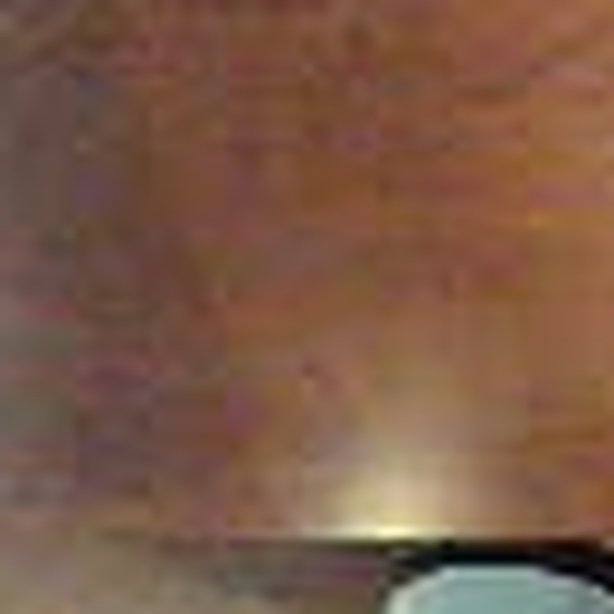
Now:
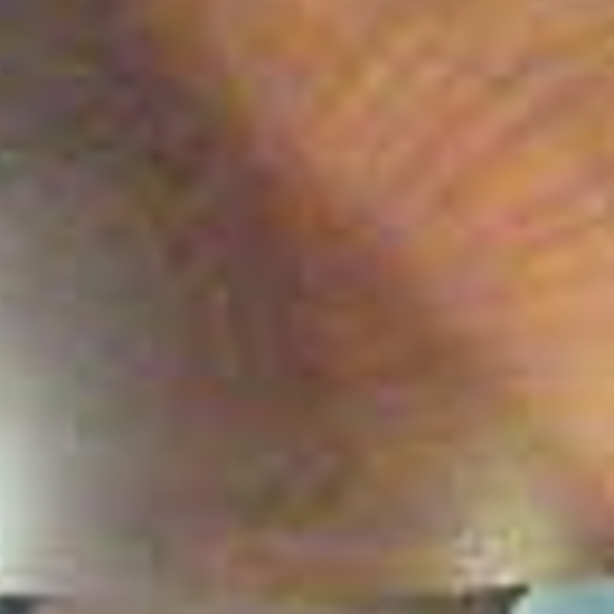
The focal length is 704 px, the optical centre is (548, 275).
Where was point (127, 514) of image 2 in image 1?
[73, 419]
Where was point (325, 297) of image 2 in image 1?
[411, 181]
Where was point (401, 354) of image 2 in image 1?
[481, 258]
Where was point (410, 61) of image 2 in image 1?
out of view
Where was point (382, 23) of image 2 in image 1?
out of view
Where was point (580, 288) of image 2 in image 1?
out of view
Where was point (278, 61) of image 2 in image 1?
out of view
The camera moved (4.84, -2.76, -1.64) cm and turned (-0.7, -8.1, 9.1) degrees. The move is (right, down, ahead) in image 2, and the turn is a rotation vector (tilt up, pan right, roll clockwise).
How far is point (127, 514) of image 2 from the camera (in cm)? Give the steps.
Match in image 1: (73, 419)
Lens distortion: too large to triangulate
Depth ≈ 26.1 cm
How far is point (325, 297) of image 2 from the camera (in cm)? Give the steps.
Match in image 1: (411, 181)
Lens distortion: small
Corrected for the turn = (411, 181) rotated by (0.7, 8.1, -9.1) degrees = (498, 189)
Parallax in x = 498 − 325 = 173 px
Pixels from centre = 498 − 548 = -50 px
Depth = (focal length × move right − pixels from centre × move ahead) ÷ parallax = (704 × 4.84 − (-50) × (-1.64)) ÷ 173 = (3407.36 − 82) ÷ 173 = 3325.36 ÷ 173 = 19.2 cm
